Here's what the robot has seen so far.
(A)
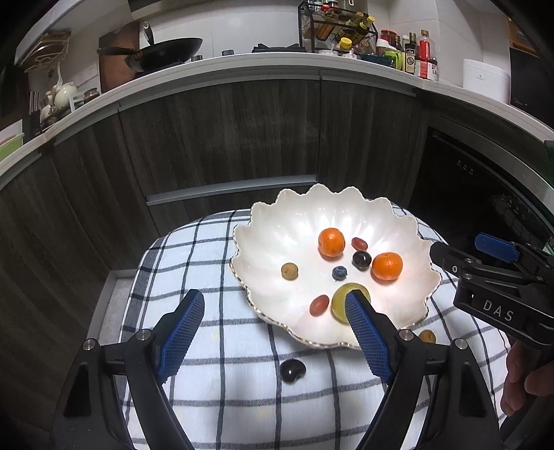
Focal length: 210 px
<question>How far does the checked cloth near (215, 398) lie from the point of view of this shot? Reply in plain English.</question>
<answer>Roughly 17.4cm from the viewpoint.</answer>
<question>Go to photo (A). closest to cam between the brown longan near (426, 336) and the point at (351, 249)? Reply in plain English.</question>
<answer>That would be the brown longan near (426, 336).</answer>
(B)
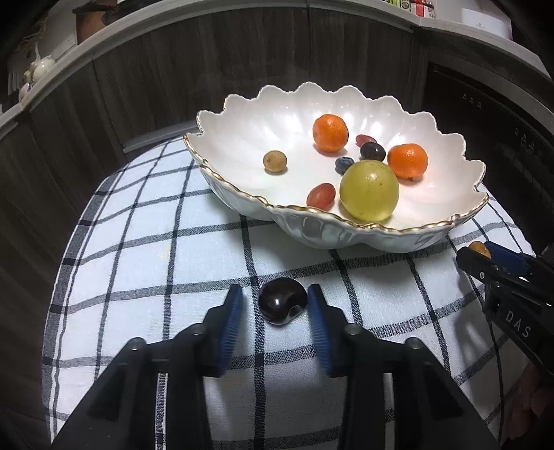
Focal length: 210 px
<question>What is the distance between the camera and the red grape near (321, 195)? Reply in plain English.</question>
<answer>I'd say 16.0cm.</answer>
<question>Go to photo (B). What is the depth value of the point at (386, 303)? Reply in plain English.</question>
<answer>Around 12.2cm.</answer>
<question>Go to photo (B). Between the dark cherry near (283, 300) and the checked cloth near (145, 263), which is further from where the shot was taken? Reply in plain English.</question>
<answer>That would be the checked cloth.</answer>
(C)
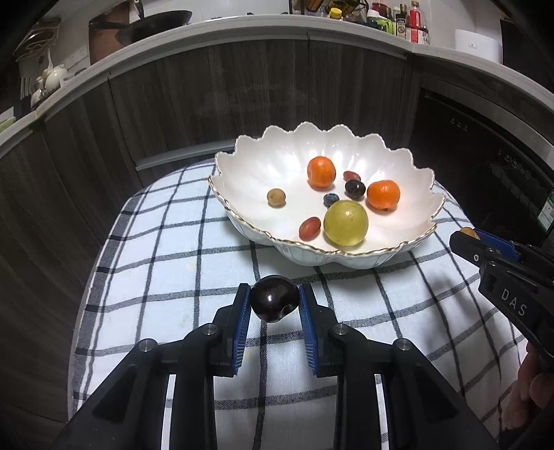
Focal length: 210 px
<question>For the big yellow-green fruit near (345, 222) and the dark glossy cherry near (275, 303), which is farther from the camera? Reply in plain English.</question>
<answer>the big yellow-green fruit</answer>
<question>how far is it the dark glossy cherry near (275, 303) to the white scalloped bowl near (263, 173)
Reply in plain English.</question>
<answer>Just about 23.8cm.</answer>
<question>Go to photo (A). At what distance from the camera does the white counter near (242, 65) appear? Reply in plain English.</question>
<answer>Estimated at 40.0cm.</answer>
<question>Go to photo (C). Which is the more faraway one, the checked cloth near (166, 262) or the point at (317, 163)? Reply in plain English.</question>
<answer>The point at (317, 163) is further away.</answer>
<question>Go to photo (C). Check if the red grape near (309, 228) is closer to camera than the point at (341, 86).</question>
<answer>yes</answer>
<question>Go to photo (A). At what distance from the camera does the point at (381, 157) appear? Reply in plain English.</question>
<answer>63.7cm.</answer>
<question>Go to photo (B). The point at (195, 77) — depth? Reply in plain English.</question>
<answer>The point at (195, 77) sits about 41.1cm away.</answer>
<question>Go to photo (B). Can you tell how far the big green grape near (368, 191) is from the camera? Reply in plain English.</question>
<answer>Its depth is about 13.4cm.</answer>
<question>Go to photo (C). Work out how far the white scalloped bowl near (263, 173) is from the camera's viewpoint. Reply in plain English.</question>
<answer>Roughly 30.8cm from the viewpoint.</answer>
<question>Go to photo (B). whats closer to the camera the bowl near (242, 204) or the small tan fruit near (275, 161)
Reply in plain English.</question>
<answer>That would be the bowl.</answer>
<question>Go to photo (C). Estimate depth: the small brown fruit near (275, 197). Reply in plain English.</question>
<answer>Looks like 25.9cm.</answer>
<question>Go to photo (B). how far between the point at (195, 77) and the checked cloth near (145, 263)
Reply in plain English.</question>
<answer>Roughly 51.5cm in a straight line.</answer>
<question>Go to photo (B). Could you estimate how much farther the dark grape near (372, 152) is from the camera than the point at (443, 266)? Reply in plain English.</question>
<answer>Depth difference is 6.5cm.</answer>
